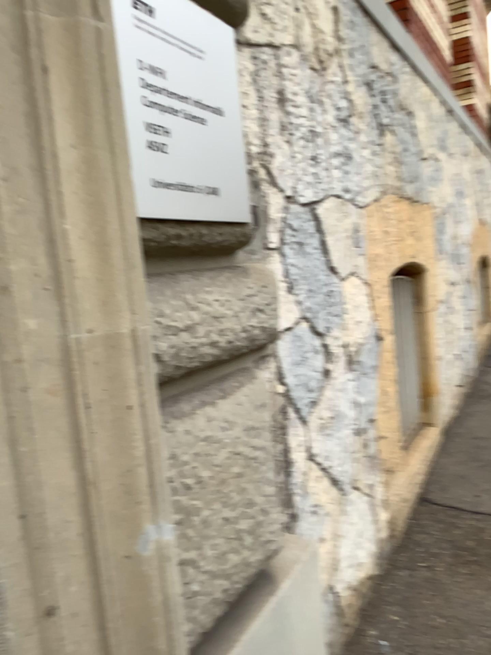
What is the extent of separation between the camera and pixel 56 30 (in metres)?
0.68

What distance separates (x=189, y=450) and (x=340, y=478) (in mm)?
1062

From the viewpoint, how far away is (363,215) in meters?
2.22

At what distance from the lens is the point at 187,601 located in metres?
0.96

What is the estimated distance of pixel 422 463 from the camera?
3.00m

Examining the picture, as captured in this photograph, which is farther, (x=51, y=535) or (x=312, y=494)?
(x=312, y=494)

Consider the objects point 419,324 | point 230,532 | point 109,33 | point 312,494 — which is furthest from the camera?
point 419,324

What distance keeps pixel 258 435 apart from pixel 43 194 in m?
0.72

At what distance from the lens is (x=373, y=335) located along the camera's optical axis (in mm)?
2309

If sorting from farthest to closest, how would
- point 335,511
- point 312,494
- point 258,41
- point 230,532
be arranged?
point 335,511 > point 312,494 > point 258,41 > point 230,532

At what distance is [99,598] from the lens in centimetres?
74

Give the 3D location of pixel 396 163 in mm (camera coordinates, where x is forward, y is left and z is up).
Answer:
(2695, -759, 782)

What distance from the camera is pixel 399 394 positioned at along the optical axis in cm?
260

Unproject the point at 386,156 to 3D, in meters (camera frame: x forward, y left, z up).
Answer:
(2.54, -0.67, 0.77)

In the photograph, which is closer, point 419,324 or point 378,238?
point 378,238

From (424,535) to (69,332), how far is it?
2.30 meters

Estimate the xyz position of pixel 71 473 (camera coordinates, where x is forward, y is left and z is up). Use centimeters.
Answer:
(70, 23, -20)

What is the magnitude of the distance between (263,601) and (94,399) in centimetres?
75

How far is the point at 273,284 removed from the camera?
4.37ft

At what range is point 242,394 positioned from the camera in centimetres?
117

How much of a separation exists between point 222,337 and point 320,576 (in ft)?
3.12

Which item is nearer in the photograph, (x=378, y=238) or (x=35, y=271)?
(x=35, y=271)

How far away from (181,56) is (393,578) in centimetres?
207
